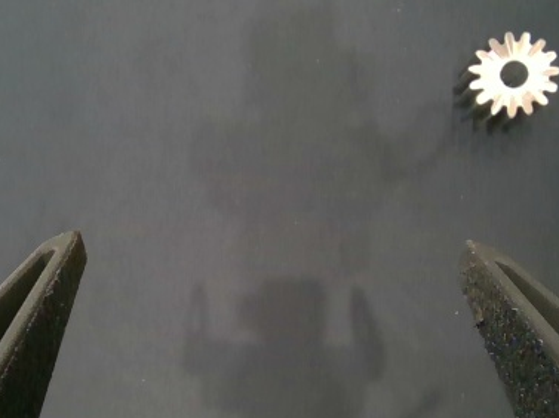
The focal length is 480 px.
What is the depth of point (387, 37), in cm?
32.2
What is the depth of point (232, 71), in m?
0.335
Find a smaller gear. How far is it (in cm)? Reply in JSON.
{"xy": [513, 73], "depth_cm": 29.1}
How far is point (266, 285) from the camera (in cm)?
33.2
